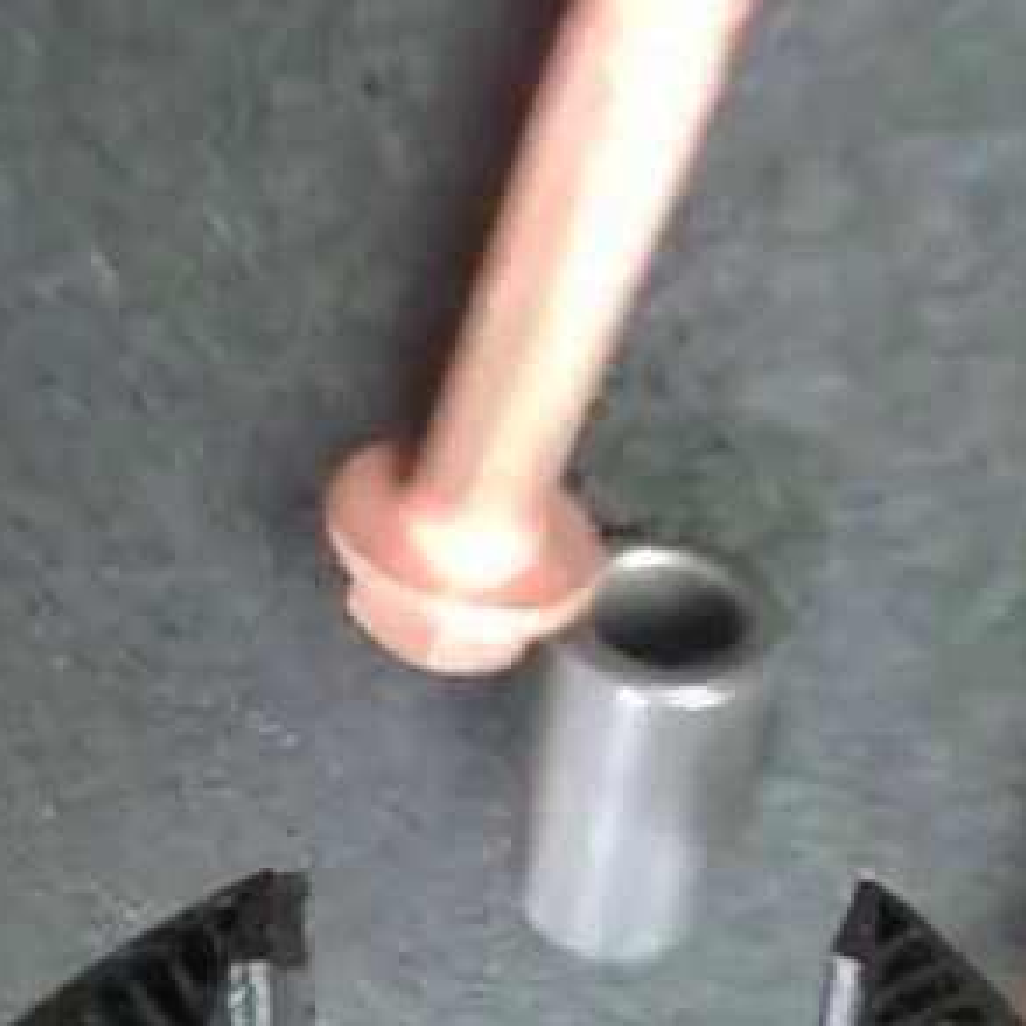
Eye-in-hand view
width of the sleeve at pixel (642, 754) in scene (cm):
2
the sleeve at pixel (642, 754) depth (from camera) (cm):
14
